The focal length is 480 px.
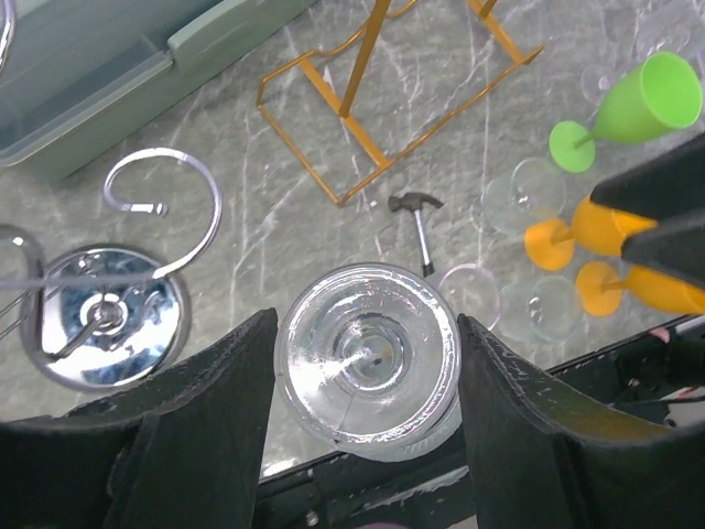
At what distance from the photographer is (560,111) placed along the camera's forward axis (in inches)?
25.23

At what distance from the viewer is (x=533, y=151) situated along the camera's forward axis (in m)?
0.62

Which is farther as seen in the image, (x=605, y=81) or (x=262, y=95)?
(x=605, y=81)

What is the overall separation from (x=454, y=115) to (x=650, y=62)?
0.22 m

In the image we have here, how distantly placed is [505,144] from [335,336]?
1.800 ft

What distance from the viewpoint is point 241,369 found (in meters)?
0.11

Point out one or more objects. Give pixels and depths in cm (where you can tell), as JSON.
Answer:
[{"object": "green goblet", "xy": [640, 106], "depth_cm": 47.4}, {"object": "clear wine glass", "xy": [370, 358]}]

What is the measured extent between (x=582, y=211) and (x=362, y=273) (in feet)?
1.40

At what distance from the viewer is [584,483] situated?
0.165 feet

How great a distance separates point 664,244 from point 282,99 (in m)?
0.46

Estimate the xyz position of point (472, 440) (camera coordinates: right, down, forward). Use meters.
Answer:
(0.029, 0.043, 0.113)

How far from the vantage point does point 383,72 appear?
591mm

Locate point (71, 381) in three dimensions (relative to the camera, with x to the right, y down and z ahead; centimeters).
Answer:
(-26.1, 11.0, 46.1)

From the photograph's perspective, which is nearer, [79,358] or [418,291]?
[418,291]

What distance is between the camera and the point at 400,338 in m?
0.14

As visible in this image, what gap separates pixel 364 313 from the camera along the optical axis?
0.458 feet

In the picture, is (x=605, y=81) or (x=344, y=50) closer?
(x=344, y=50)

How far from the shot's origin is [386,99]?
1.925ft
